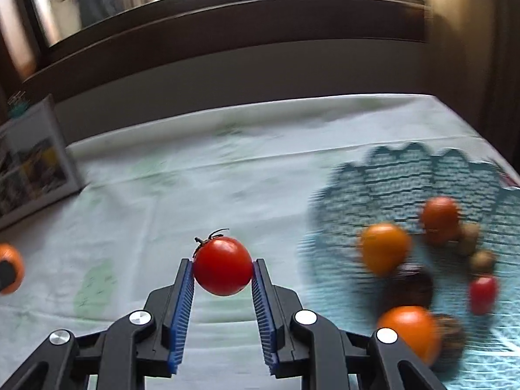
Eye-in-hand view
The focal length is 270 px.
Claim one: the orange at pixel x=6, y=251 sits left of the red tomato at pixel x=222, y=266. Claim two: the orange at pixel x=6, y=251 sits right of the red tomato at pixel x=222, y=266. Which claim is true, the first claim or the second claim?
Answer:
the first claim
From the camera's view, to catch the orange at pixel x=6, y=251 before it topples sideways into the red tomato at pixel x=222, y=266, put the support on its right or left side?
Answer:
right
